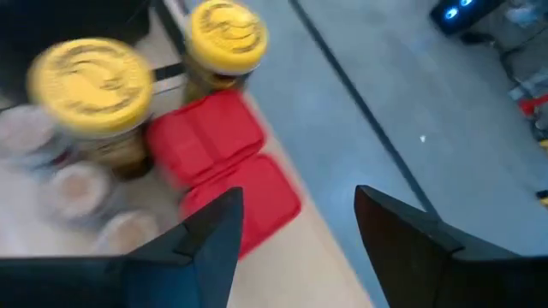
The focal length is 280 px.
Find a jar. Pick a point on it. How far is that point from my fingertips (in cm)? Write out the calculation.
Where the fingertips would meet: at (299, 200), depth: about 10.9 cm
Jar: at (90, 76), depth: about 13.1 cm
Forward = object depth - fingertip depth = 13.1 - 10.9 = 2.2 cm
Right of the fingertips: about -9.7 cm
Down from the fingertips: about -5.5 cm
Total distance = sqrt(forward^2 + right^2 + down^2) = sqrt(2.2^2 + (-9.7)^2 + (-5.5)^2) = 11.4 cm
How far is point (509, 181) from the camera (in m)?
1.816
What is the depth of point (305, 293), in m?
0.236
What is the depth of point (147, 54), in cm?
38.5
